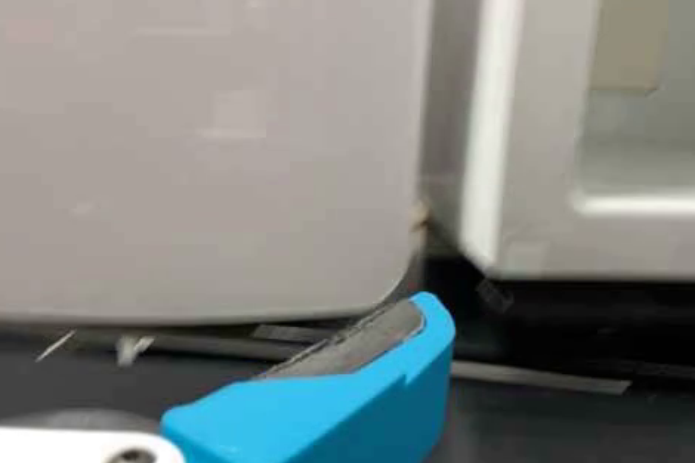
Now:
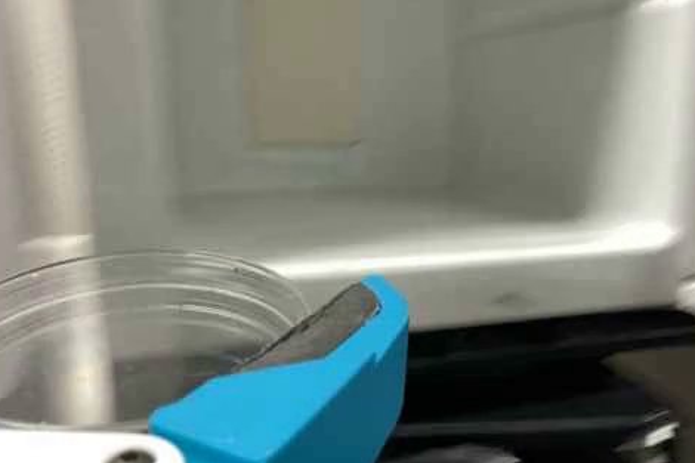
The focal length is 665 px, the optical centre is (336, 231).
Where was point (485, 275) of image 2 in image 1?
out of view
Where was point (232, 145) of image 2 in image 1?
hidden
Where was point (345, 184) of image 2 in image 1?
[634, 135]
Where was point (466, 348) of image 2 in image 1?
out of view
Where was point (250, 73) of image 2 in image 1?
hidden
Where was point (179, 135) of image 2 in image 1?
hidden
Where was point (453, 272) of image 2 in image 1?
out of view
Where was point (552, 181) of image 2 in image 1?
out of view
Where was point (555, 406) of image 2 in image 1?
out of view
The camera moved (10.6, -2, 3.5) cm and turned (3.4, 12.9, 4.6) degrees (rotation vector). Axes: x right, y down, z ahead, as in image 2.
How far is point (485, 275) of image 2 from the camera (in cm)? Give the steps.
Same point in image 1: out of view, so can't triangulate
Depth ≈ 33.2 cm
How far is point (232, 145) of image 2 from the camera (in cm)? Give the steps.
Same point in image 1: hidden, so can't triangulate
Depth ≈ 55.5 cm
